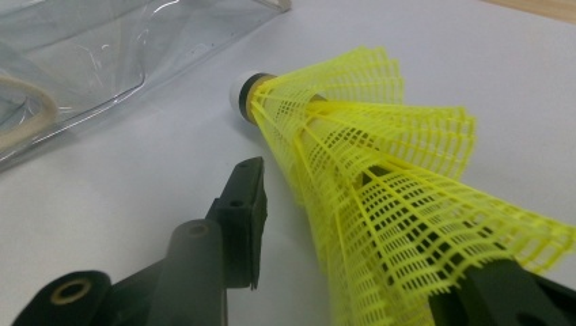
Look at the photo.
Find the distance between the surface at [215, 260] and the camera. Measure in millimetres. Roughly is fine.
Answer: 61 mm.
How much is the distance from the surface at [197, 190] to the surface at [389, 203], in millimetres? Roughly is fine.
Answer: 91 mm.
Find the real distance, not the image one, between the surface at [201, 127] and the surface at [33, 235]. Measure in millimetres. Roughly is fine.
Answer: 89 mm.
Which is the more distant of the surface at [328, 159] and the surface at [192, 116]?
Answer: The surface at [192, 116].
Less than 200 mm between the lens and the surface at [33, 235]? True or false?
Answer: True.
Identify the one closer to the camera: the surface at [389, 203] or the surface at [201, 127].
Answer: The surface at [389, 203].
